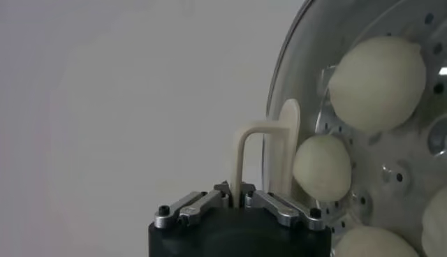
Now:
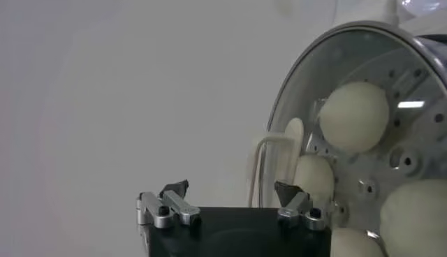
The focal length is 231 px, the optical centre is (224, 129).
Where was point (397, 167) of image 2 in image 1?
[441, 152]
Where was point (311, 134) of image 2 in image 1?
[320, 110]
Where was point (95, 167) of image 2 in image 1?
[88, 164]
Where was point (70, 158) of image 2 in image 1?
[61, 156]
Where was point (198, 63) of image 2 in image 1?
[185, 37]
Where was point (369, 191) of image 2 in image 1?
[399, 179]
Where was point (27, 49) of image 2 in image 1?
out of view
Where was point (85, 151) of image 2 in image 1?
[75, 148]
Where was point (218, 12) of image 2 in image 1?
out of view
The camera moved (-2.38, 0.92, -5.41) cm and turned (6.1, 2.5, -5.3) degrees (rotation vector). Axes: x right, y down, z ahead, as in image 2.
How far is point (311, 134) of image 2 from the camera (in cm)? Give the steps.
In image 1: (320, 110)
Lens distortion: small
Corrected for the turn = (320, 110) rotated by (-6.1, -2.5, 5.3) degrees = (308, 143)
Parallax in y = 143 - 134 = 9 px, too small to triangulate
Estimated depth ≈ 33.6 cm
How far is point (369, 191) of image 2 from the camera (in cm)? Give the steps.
In image 1: (399, 179)
Lens distortion: small
Corrected for the turn = (399, 179) rotated by (-6.1, -2.5, 5.3) degrees = (383, 219)
Parallax in y = 219 - 191 = 28 px
Pixels from centre = 219 - 129 = 90 px
Depth = (focal length * move down - pixels from centre * move ahead) / parallax = (231 * 0.92 - 90 * (-5.41)) / 28 = (212.52 - (-486.9)) / 28 = 699.42 / 28 = 25.0 cm
